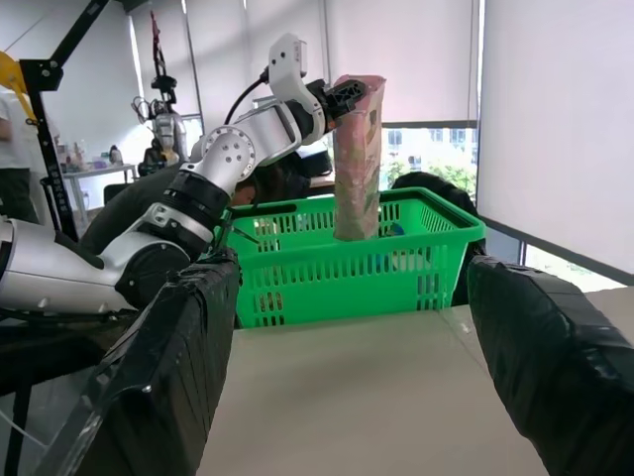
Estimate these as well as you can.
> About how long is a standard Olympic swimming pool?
An Olympic swimming pool is 50 metres long.
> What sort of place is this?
An indoor robotics lab or workshop.
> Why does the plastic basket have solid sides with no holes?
It doesn't; its sides are slotted.
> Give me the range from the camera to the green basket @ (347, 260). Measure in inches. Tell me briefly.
Roughly 23.0 inches from the viewpoint.
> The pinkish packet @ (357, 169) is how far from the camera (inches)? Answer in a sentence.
It's about 20.0 inches away.
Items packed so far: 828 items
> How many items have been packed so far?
So far, 828 items have been packed.
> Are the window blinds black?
No, they're white.
